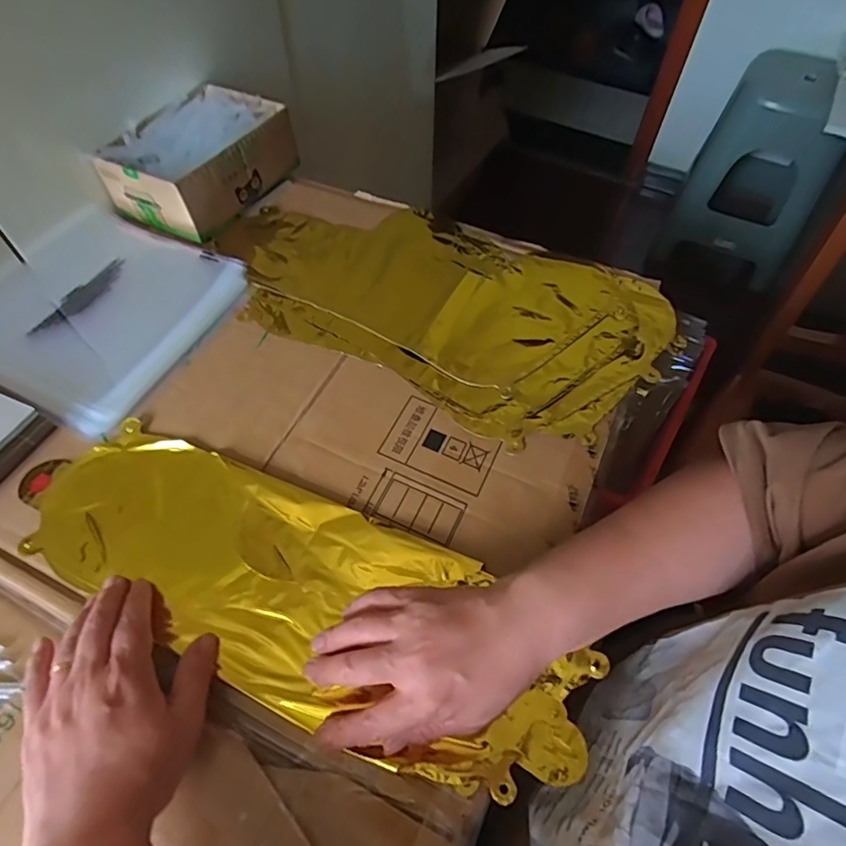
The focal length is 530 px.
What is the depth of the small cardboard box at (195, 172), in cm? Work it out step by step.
Endpoints: (120, 212), (285, 106)
Real span ≈ 22.5 cm
Apparent span = sqrt((285 - 120)^2 + (212 - 106)^2) = 196 px
Depth = focal length * real span / apparent span = 530 * 22.5 / 196 = 60.8 cm
